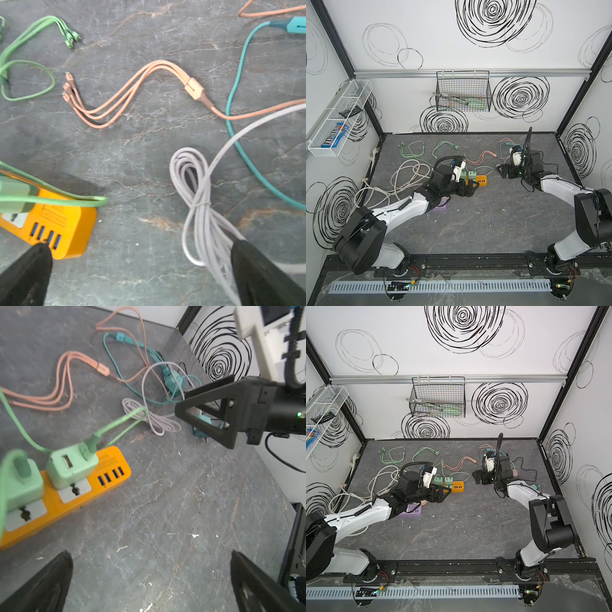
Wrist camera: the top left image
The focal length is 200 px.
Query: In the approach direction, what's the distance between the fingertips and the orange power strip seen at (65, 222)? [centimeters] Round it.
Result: about 7 cm
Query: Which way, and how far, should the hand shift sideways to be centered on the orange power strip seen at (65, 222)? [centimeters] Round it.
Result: 7 cm to the left
